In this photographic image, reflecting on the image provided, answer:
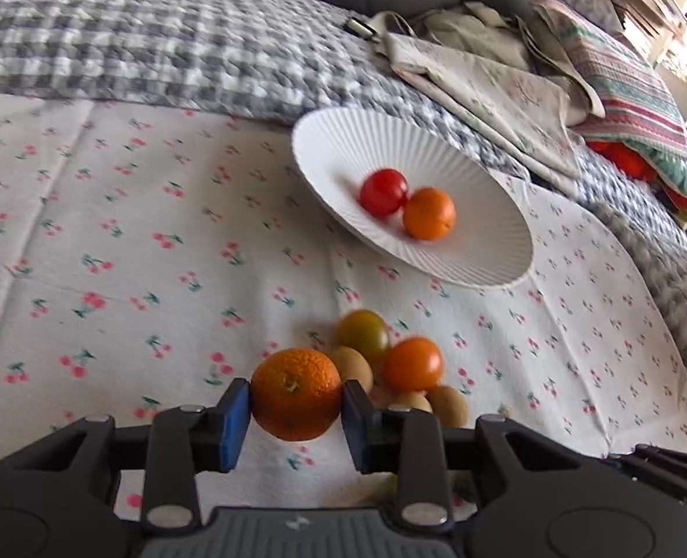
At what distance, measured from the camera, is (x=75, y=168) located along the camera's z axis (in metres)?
0.26

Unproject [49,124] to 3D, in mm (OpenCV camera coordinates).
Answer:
(-235, -129, 276)

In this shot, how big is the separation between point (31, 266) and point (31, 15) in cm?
28.3

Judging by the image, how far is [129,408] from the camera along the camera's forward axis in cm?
17.4

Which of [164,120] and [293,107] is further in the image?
[293,107]

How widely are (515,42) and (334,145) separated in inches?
22.29

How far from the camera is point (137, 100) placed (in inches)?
12.67

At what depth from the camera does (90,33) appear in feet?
0.98

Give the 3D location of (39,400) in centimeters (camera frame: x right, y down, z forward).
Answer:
(-13.6, 5.5, 15.4)

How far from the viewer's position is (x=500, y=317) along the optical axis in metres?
0.32

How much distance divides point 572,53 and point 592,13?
0.45 m

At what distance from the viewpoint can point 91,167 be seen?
265 mm

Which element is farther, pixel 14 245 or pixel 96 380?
pixel 14 245

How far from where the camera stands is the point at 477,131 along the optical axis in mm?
484

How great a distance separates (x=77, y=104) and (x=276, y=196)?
200 mm

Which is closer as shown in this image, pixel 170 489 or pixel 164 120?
pixel 170 489

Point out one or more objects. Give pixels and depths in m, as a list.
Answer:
- white ribbed plate [343, 146]: 0.357 m
- orange mandarin [296, 393]: 0.140 m
- red tomato [382, 191]: 0.321 m

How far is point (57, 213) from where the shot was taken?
226 mm
